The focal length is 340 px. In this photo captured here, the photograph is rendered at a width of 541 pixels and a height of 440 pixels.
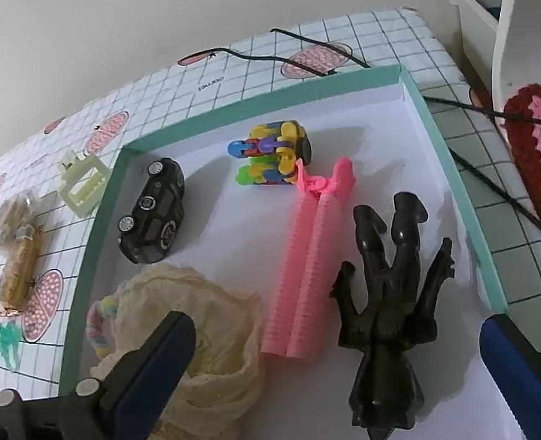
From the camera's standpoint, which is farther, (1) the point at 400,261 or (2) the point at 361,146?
(2) the point at 361,146

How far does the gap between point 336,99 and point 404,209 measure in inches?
4.77

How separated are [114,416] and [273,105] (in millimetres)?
220

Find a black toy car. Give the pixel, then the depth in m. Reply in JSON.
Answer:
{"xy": [153, 211], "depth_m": 0.207}

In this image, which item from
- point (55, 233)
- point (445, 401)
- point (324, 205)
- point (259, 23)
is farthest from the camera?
point (259, 23)

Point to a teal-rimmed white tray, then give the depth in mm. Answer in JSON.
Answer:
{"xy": [460, 205], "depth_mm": 141}

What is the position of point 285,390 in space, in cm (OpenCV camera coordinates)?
(0.4, 7.9, 14.7)

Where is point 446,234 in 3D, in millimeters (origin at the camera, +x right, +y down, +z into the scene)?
(89, 8, 160)

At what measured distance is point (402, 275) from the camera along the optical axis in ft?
0.436

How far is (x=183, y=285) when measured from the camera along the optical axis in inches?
5.98

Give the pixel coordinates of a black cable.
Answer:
[524, 211]

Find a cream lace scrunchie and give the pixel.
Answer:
(199, 356)

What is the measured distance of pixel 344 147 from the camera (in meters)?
0.216

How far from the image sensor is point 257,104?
241 mm

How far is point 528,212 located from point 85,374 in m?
0.278

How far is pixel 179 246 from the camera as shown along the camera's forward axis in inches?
8.63

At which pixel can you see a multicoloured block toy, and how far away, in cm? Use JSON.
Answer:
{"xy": [271, 154], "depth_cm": 19.5}

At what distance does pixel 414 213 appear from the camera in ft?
0.465

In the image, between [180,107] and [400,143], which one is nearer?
[400,143]

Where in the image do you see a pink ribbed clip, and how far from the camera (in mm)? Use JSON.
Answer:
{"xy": [308, 260], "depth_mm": 155}

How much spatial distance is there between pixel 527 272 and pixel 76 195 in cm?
34.5

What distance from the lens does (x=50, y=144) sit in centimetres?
44.5

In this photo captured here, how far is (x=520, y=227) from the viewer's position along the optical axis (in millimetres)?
149
